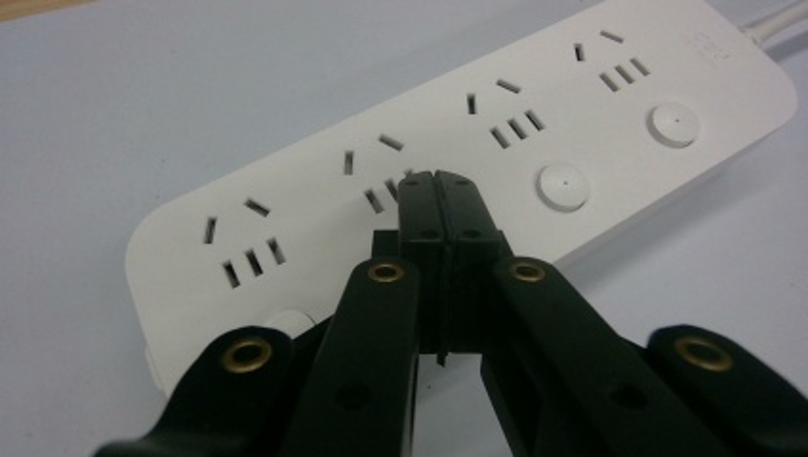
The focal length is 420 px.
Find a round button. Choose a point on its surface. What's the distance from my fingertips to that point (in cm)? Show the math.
Where the fingertips would meet: at (422, 210), depth: about 10.8 cm
Round button: at (563, 185), depth: about 11.4 cm
Forward = object depth - fingertip depth = 11.4 - 10.8 = 0.6 cm
Right of the fingertips: about 3.9 cm
Down from the fingertips: about -0.7 cm
Total distance = sqrt(forward^2 + right^2 + down^2) = sqrt(0.6^2 + 3.9^2 + (-0.7)^2) = 4.0 cm
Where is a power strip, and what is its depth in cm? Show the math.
Position in the image: (589, 119)
Edge pixels: (145, 332), (761, 53)
Span in pixels = sqrt((761 - 145)^2 + (332 - 53)^2) = 676 px
Physical span: about 19.9 cm
Distance = focal length * physical span / span in pixels = 420 * 19.9 / 676 = 12.4 cm
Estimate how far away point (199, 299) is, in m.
0.103
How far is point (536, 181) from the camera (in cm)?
11.6
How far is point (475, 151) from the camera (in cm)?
11.9
